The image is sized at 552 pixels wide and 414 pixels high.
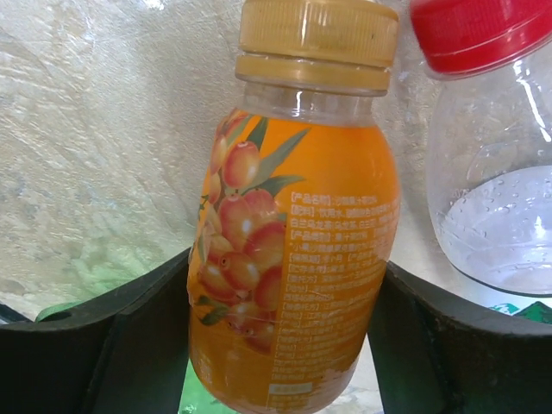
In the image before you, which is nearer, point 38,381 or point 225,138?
point 38,381

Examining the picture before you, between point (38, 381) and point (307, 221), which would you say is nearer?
point (38, 381)

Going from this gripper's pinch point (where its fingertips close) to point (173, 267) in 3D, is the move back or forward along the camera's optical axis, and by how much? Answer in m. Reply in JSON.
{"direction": "back", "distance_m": 0.034}

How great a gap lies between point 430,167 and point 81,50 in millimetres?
134

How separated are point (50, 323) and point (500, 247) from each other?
12.4 centimetres

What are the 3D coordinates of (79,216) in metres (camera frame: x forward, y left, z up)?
(0.146, 0.088, -0.002)

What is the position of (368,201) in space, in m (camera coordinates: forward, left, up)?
(0.084, -0.021, 0.003)

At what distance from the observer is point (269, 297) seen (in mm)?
85

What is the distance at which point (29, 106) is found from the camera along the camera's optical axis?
0.114m

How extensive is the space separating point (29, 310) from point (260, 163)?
181 millimetres

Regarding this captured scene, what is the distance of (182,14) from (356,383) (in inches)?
10.77

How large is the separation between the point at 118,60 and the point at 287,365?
0.347 ft

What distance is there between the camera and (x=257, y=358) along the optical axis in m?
0.091

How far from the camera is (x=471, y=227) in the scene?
0.116m

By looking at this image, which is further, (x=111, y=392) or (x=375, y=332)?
(x=375, y=332)

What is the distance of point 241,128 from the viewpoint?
84mm

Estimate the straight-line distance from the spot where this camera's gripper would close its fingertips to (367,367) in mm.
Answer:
159

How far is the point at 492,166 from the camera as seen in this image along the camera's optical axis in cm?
14.3

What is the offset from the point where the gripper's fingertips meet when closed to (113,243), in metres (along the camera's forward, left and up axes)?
(0.007, 0.077, 0.003)

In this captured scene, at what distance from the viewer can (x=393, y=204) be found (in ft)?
0.302

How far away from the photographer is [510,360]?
51mm

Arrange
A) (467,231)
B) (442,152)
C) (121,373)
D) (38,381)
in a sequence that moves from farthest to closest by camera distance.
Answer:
(442,152)
(467,231)
(121,373)
(38,381)

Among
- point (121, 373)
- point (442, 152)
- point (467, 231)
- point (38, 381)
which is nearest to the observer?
point (38, 381)

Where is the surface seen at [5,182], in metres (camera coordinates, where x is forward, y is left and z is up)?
(0.132, 0.110, 0.012)

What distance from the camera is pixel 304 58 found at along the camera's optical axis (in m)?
0.075

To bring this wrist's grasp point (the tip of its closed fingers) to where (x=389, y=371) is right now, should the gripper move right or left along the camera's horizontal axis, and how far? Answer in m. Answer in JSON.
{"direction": "right", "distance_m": 0.034}

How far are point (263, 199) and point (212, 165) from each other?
0.067ft
